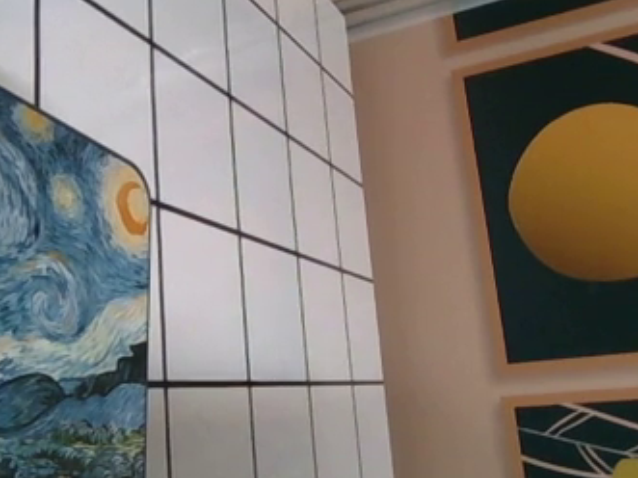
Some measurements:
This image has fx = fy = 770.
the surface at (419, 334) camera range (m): 0.815
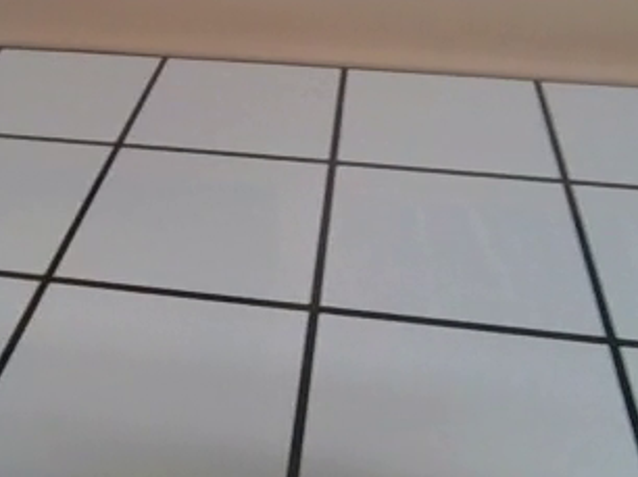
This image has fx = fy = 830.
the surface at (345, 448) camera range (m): 0.245
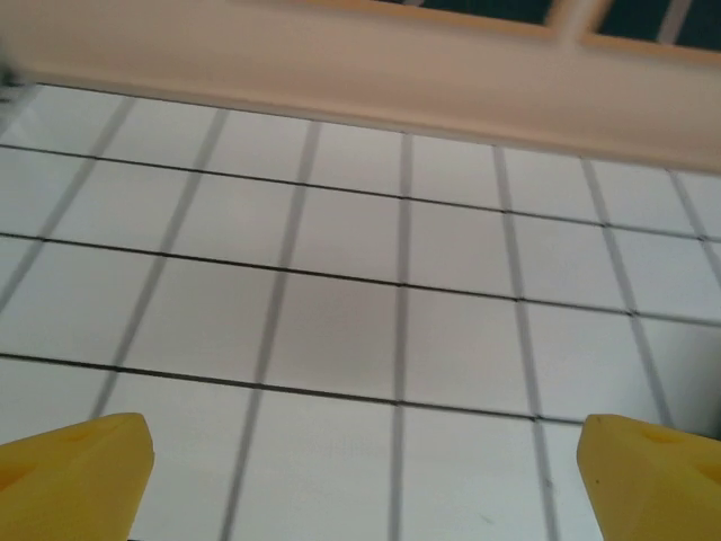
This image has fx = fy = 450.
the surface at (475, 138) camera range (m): 0.491
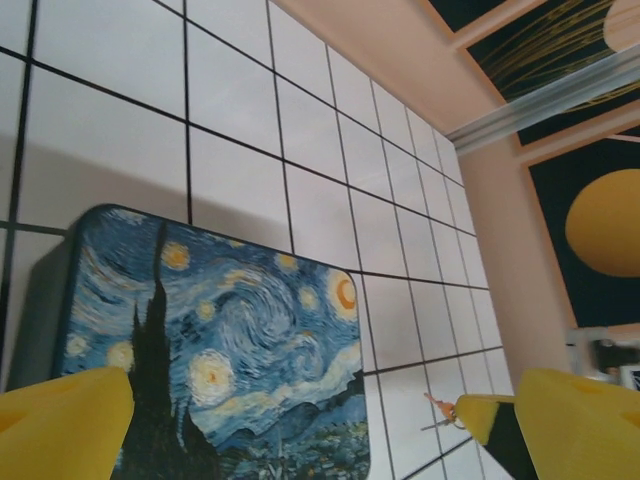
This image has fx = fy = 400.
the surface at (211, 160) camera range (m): 0.304
